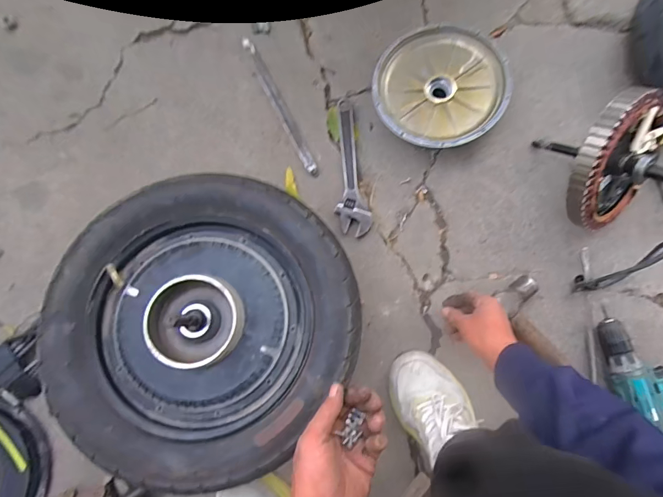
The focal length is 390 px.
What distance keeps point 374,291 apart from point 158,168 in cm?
44.0

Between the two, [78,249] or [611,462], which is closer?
[611,462]

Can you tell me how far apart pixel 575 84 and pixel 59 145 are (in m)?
0.914

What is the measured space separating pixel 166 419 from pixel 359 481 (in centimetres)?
24.3

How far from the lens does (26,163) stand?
72.1 cm

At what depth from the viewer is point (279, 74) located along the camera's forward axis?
706 mm

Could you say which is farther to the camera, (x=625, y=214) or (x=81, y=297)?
(x=625, y=214)

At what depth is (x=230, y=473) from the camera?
1.446 ft

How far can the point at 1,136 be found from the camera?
749 mm

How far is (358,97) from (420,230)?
0.854 feet

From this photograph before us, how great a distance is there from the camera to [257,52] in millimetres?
713

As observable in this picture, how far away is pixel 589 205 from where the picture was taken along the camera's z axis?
520 mm

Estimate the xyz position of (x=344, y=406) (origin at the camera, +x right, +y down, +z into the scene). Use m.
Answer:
(0.015, 0.164, 0.404)

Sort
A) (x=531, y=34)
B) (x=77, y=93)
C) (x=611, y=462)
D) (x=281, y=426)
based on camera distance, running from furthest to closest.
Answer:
(x=77, y=93) → (x=531, y=34) → (x=281, y=426) → (x=611, y=462)

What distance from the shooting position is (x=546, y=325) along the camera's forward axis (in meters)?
0.608

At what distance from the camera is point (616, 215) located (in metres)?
0.590

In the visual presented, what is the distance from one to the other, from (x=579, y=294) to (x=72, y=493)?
0.822 m

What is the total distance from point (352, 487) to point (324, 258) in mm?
247

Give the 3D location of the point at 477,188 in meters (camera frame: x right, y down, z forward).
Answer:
(0.252, -0.103, 0.648)

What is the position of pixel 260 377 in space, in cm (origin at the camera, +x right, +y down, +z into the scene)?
(-8.3, 15.5, 47.1)

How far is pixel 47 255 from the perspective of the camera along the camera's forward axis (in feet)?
2.287

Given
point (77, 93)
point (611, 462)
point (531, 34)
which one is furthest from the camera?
point (77, 93)

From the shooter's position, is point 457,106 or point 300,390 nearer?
point 300,390
